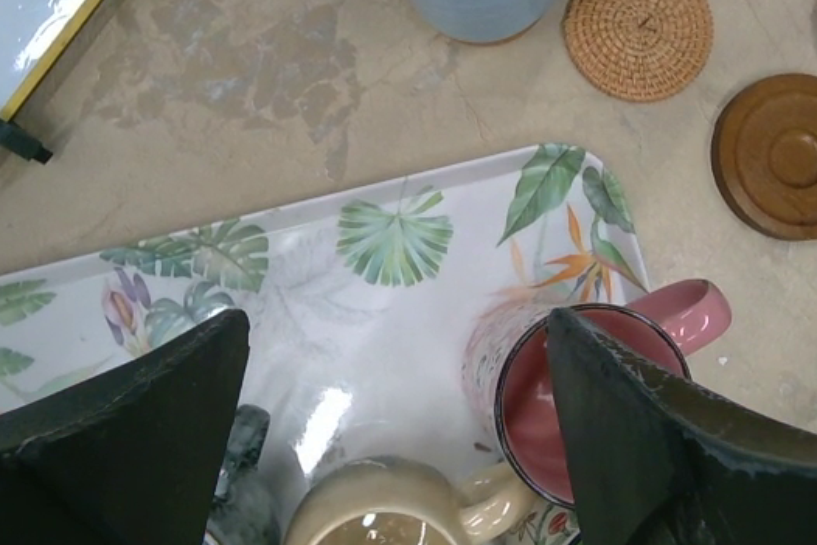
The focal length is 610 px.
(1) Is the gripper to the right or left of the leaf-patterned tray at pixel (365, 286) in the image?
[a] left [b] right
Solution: [b] right
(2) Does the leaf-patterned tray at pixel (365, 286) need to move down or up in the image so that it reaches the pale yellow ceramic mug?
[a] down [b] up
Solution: [a] down
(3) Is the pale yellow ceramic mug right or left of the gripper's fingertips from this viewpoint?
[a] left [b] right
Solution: [a] left
